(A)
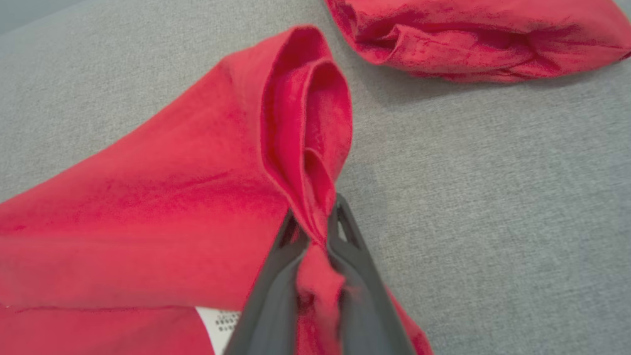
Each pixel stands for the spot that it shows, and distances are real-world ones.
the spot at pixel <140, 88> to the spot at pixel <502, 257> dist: 25.8 cm.
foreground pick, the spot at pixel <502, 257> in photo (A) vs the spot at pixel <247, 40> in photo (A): The spot at pixel <502, 257> in photo (A).
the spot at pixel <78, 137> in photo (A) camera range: 21.9 cm.
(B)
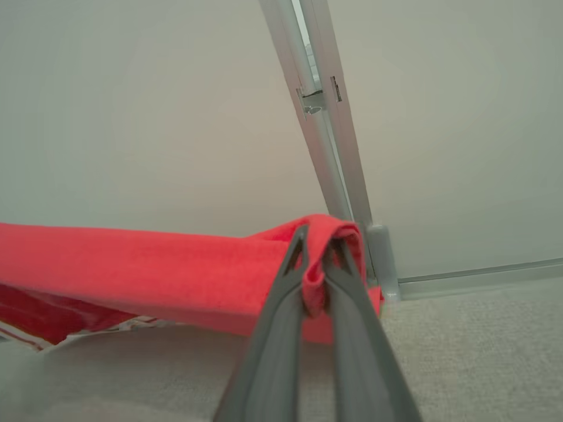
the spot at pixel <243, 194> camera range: 37.8 cm.
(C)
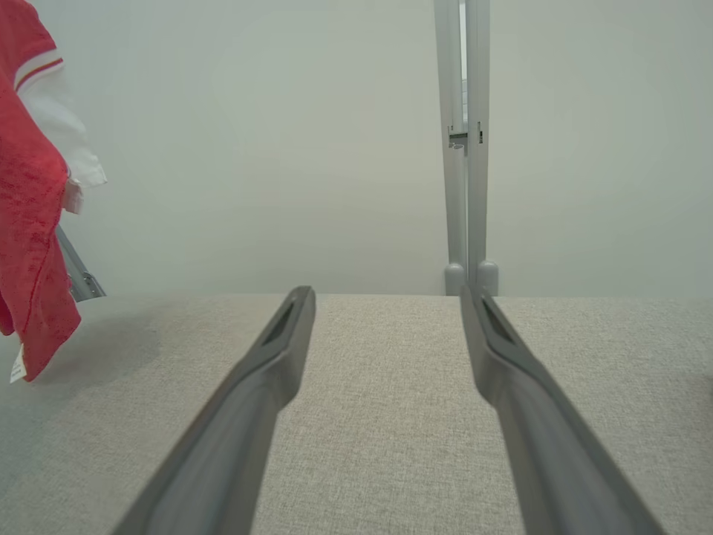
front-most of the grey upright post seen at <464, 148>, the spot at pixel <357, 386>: The spot at pixel <357, 386>.
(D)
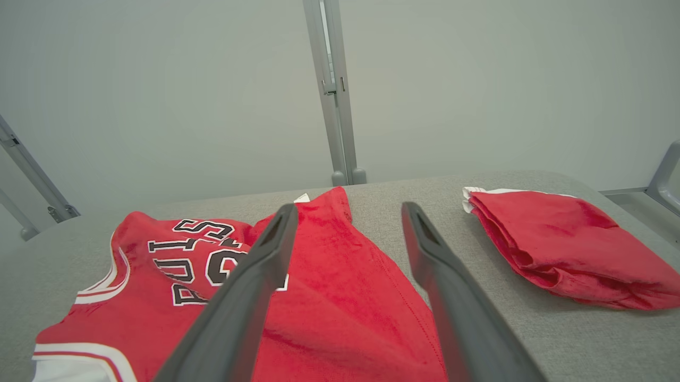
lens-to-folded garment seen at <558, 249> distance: 23.1 cm.
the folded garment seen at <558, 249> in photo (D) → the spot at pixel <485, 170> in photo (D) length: 43.9 cm.
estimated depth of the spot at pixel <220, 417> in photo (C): 6.9 cm.
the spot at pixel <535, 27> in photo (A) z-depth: 15.3 cm.
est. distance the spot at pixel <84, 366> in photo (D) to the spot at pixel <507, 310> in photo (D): 41.3 cm.
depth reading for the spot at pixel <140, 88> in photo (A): 22.8 cm.
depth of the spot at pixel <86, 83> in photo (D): 59.2 cm.
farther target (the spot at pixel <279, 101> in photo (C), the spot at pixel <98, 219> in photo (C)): The spot at pixel <98, 219> in photo (C).
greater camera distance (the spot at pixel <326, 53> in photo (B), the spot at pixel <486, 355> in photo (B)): The spot at pixel <326, 53> in photo (B).
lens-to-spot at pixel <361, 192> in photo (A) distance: 17.2 cm.
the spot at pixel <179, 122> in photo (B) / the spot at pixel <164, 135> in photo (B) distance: 2.9 cm.
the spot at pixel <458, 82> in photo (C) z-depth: 45.7 cm.
